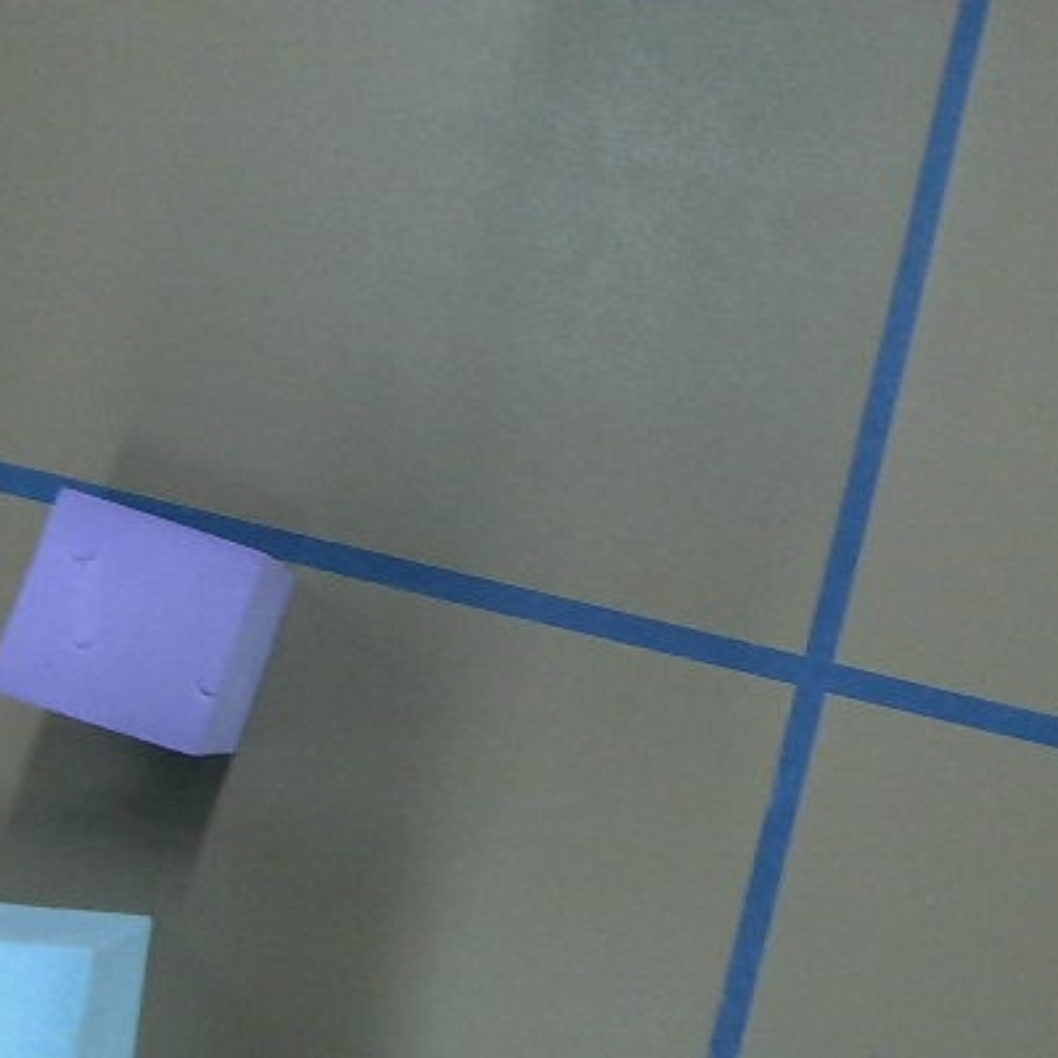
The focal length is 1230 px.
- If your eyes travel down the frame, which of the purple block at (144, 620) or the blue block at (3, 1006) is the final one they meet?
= the blue block
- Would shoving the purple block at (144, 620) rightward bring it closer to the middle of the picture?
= yes
